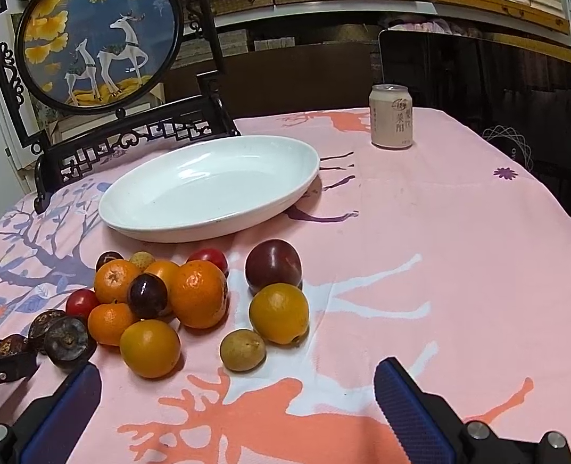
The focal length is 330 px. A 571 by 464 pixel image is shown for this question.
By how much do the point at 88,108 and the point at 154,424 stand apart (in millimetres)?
542

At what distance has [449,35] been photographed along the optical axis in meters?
0.888

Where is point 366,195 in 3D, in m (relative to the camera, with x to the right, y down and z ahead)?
(0.086, -0.040, 0.342)

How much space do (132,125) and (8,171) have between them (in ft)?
3.622

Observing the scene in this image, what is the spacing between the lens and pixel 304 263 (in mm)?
261

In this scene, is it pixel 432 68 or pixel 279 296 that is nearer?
pixel 279 296

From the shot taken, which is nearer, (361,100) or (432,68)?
(432,68)

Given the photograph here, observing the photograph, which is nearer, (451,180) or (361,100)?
(451,180)

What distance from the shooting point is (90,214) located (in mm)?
401

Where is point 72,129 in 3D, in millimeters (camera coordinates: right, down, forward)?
(-984, -526, 1269)

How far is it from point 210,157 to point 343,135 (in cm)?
22.2

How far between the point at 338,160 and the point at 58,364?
1.279 ft

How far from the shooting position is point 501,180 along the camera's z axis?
0.338 metres

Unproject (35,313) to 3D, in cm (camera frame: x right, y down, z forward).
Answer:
(-23.3, 7.2, 23.5)

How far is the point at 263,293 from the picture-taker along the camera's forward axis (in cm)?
19.4

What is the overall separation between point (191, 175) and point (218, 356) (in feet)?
0.997

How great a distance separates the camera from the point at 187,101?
1.796ft

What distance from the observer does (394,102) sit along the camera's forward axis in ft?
1.377

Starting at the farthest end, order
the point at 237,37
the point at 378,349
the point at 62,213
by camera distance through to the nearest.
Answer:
1. the point at 237,37
2. the point at 62,213
3. the point at 378,349

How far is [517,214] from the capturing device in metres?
0.277

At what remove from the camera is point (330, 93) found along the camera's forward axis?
1.154 metres

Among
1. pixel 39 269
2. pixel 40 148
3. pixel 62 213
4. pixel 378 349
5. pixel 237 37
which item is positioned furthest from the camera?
pixel 237 37

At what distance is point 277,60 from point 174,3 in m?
0.727
